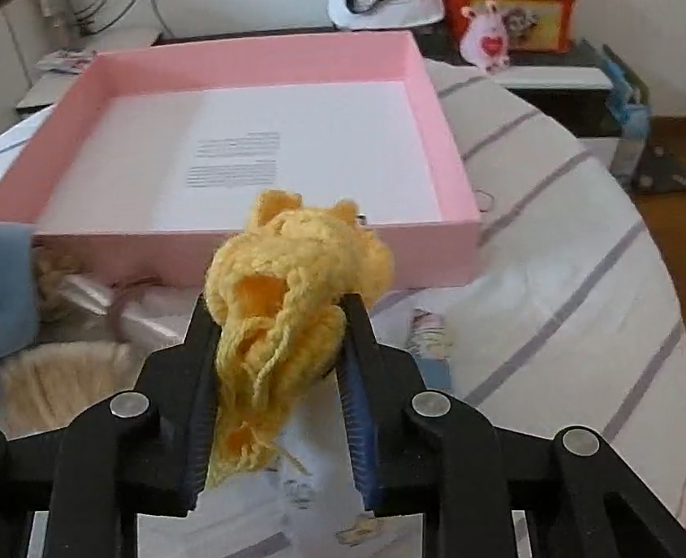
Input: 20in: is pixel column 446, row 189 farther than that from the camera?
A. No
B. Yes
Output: A. No
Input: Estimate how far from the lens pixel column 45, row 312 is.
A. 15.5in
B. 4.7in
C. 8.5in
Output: C. 8.5in
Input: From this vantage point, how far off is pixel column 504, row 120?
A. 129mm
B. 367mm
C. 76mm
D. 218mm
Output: B. 367mm
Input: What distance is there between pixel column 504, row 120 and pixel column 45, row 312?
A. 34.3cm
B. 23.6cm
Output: A. 34.3cm
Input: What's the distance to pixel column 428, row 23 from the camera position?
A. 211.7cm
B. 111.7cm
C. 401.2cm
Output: B. 111.7cm
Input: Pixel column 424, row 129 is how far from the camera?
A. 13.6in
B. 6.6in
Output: A. 13.6in
